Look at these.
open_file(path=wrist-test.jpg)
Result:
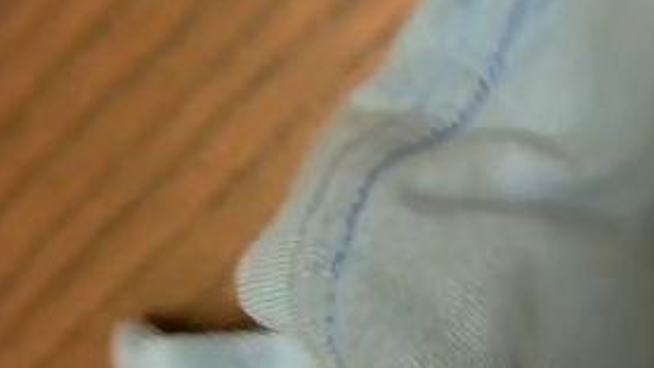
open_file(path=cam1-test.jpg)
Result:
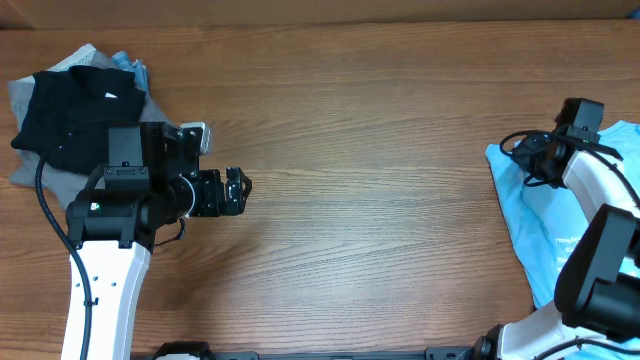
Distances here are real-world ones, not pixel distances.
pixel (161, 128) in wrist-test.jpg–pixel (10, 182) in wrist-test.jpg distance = 3.6 cm
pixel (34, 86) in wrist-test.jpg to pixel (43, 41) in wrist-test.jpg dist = 0.9 cm
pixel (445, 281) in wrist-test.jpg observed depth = 13.0 cm
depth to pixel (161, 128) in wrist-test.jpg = 15.7 cm
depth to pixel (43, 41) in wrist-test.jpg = 16.6 cm
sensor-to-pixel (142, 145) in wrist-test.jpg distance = 15.8 cm
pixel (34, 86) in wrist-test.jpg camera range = 16.7 cm
